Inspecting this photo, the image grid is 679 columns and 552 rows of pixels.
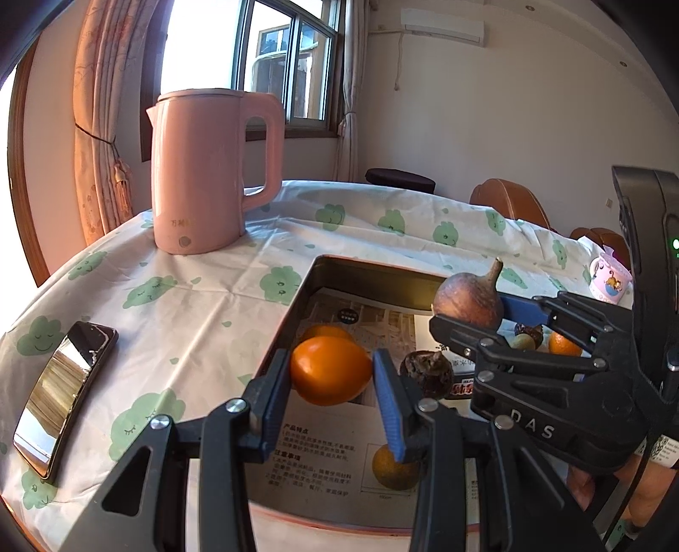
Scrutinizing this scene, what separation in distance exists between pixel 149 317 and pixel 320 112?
7.441 ft

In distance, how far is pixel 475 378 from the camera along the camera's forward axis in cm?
8.9

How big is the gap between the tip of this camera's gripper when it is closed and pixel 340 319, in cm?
9.6

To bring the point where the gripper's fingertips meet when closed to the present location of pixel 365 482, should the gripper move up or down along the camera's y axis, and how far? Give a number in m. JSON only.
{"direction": "down", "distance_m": 0.072}

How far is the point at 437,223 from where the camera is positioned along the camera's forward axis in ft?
1.274

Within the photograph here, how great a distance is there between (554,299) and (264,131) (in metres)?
1.557

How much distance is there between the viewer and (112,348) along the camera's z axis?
0.161 metres

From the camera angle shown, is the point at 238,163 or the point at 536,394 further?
the point at 238,163

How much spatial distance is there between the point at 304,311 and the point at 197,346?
95 millimetres

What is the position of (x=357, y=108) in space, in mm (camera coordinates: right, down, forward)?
(251, -1769, 2057)

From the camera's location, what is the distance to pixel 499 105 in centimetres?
153.2

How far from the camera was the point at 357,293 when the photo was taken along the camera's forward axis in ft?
0.807

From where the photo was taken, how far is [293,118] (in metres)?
1.535

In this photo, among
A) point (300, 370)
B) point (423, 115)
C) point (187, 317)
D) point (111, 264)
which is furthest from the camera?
point (423, 115)

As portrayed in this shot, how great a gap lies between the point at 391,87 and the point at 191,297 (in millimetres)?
2625

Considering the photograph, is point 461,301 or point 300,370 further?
point 461,301

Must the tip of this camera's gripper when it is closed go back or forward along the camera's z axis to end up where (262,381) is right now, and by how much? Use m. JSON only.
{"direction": "back", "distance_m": 0.039}

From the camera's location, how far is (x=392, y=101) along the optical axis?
1937mm

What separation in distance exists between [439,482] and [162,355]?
0.663ft

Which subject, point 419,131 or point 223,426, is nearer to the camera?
point 223,426

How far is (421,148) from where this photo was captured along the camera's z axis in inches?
82.34

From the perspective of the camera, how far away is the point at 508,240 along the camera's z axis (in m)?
0.382

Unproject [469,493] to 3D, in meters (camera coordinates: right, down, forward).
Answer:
(0.083, 0.122, 0.103)

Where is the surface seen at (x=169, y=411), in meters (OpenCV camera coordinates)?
(-0.106, 0.079, 0.133)

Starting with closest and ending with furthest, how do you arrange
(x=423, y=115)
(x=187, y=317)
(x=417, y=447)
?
1. (x=417, y=447)
2. (x=187, y=317)
3. (x=423, y=115)

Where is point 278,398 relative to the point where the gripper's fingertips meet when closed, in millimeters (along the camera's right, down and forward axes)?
(-19, 5, -43)

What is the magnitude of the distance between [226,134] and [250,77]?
1372mm
